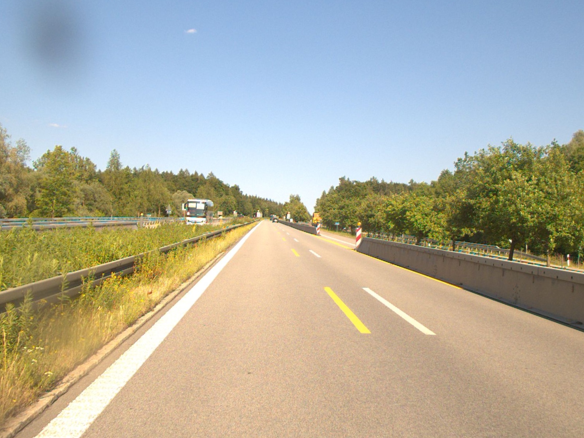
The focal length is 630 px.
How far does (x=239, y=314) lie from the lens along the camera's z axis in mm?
10321

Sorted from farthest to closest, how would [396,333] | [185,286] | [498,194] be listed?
[498,194] → [185,286] → [396,333]

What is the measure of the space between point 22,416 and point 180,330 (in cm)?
411

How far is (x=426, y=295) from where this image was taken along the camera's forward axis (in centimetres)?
1354

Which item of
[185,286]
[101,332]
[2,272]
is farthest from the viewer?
[185,286]

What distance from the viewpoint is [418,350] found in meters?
7.69

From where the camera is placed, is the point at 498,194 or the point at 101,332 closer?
the point at 101,332

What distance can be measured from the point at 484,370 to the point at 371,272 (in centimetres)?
1285

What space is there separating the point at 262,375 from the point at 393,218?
47.1 m

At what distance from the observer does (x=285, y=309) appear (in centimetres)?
1101

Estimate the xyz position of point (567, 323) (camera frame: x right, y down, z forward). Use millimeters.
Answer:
(4286, 1548, 9933)

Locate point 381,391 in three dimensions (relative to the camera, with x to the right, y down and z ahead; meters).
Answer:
(0.81, 1.50, 5.81)

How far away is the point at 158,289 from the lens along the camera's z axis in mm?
11434

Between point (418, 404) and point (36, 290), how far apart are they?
13.1 ft

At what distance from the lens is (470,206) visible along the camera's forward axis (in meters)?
32.5

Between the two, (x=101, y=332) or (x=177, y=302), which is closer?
(x=101, y=332)

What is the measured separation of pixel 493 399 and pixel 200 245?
56.1 feet

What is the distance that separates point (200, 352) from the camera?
7.42m

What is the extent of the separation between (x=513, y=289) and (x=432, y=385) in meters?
6.99

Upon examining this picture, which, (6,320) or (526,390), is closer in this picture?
(6,320)

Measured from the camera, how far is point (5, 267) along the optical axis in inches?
253

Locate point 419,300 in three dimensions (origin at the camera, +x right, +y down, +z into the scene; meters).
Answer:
(2.55, 1.56, 12.73)

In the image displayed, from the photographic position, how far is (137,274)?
38.1 ft
